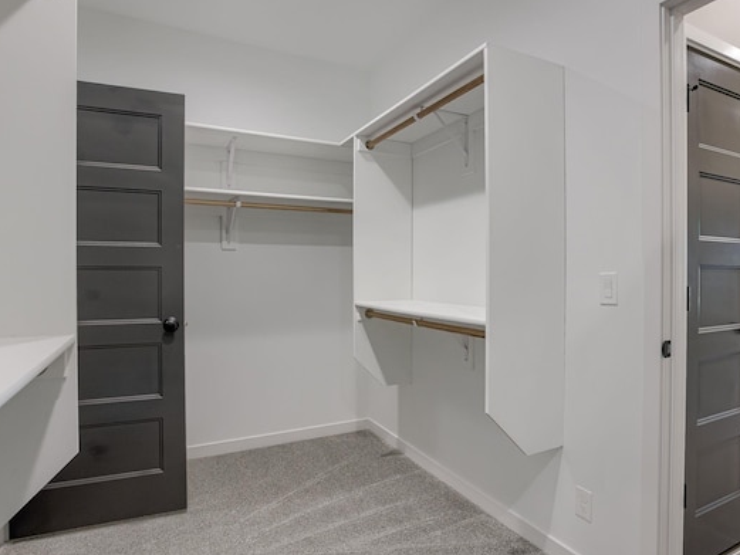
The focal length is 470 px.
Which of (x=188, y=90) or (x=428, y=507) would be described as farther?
(x=188, y=90)

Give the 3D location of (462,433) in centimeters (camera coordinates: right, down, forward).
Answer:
(49, 83, 250)

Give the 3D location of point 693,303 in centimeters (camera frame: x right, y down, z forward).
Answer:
(124, 10, 178)

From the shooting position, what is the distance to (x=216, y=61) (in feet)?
10.1

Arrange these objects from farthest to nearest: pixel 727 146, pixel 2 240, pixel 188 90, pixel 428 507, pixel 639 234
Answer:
pixel 188 90 → pixel 428 507 → pixel 727 146 → pixel 639 234 → pixel 2 240

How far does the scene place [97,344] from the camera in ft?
7.35

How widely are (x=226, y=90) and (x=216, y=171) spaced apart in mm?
525

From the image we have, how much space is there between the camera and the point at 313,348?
341cm

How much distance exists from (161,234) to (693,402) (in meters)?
2.42

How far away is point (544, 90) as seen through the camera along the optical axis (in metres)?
1.80

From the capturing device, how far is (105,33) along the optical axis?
9.15 feet

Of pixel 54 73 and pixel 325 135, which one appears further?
pixel 325 135

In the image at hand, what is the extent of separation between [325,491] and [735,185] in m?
2.41

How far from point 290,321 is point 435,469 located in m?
1.38

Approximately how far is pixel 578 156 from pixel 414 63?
1515 millimetres

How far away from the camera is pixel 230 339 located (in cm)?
315

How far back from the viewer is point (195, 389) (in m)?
3.06

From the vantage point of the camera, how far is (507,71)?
5.61 feet

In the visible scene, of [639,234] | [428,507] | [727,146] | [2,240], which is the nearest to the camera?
[2,240]

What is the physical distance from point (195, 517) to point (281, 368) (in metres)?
1.16

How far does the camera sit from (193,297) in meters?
3.06

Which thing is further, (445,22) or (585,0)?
(445,22)

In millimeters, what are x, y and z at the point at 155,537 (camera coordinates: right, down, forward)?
(-961, 1167, 2141)
